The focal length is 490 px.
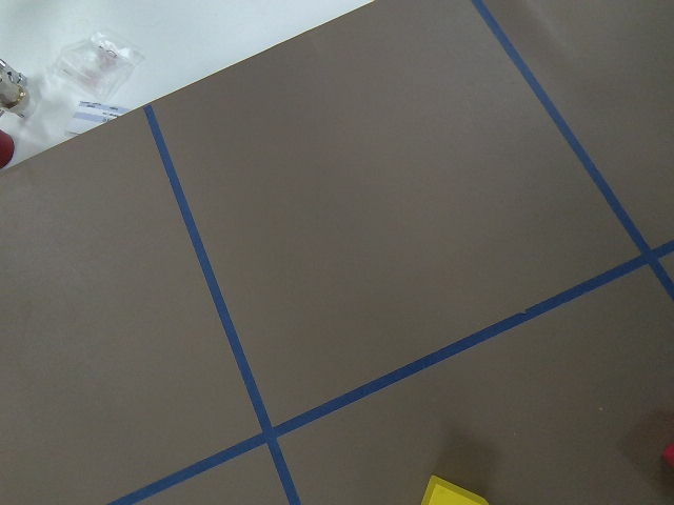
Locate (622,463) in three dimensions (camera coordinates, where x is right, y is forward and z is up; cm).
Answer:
(25.1, 42.8, -18.4)

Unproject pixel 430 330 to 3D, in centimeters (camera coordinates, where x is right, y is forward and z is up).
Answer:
(9.1, 47.6, -7.4)

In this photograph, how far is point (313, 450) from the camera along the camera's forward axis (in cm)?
45.9

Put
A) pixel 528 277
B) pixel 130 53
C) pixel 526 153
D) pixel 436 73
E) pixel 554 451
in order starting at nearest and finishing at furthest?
pixel 554 451 < pixel 528 277 < pixel 526 153 < pixel 436 73 < pixel 130 53

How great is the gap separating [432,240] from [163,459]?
0.340 metres

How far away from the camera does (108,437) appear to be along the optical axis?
1.585ft

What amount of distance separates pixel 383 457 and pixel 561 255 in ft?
0.851

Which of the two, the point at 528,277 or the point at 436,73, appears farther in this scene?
the point at 436,73

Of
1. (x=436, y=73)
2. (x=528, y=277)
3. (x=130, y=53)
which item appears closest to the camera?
(x=528, y=277)

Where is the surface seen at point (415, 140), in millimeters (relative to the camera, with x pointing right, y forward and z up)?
(85, 531, 124)

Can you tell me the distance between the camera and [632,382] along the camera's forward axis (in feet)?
1.456

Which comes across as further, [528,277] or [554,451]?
[528,277]

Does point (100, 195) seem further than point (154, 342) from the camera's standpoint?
Yes

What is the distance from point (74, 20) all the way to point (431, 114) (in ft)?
1.942

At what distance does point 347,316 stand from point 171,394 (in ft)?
0.630

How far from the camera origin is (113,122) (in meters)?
0.579

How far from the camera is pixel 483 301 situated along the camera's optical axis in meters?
0.478

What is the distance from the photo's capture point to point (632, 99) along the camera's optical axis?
0.515 metres

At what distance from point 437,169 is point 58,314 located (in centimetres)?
43.4

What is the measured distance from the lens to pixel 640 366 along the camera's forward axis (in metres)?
0.446

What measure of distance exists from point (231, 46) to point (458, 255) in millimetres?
459

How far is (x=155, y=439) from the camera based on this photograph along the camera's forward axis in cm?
47.8

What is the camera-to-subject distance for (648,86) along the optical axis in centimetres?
51.7
